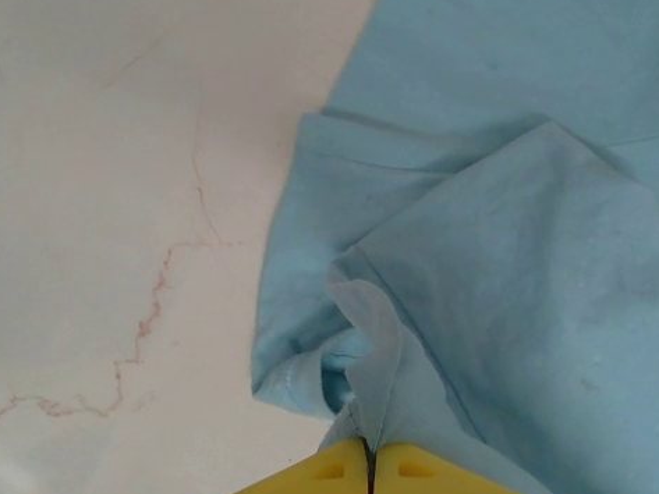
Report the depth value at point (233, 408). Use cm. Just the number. 25.9
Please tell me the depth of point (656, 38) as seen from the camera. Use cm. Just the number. 27.3
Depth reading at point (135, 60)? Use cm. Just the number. 29.6
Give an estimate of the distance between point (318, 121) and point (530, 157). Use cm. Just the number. 10.6
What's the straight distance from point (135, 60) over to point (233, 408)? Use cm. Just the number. 18.6
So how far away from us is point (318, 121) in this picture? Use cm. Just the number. 28.0
